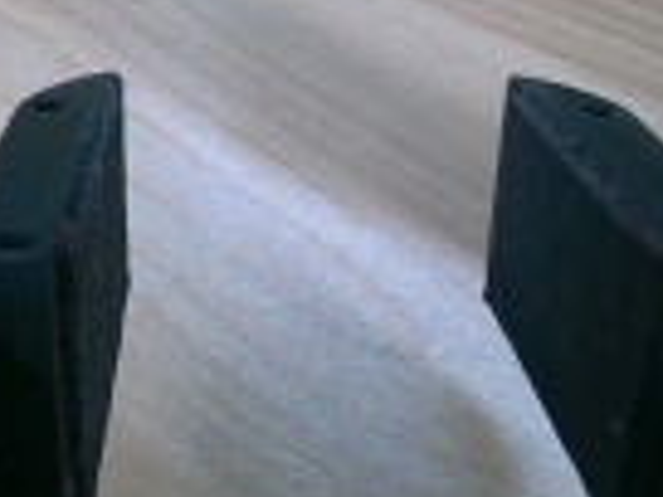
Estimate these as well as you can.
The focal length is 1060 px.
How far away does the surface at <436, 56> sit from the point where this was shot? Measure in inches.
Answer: 5.8 inches
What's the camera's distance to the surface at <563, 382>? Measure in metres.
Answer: 0.091 metres
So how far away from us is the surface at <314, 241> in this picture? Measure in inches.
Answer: 5.2 inches
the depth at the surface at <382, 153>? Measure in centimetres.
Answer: 13.9 centimetres
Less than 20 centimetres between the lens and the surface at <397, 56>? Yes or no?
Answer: yes
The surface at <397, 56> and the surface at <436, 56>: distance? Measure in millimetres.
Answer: 5 millimetres
